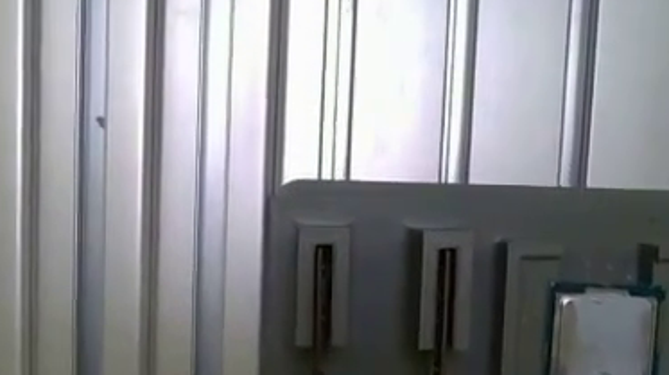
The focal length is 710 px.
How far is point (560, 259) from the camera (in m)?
0.22
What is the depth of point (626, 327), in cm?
21.7
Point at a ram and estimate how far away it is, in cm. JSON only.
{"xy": [321, 311], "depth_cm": 21.0}
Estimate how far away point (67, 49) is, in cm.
22.7
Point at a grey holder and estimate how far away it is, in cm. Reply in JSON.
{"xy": [375, 226], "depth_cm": 22.3}
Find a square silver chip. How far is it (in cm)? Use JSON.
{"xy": [601, 340], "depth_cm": 21.7}
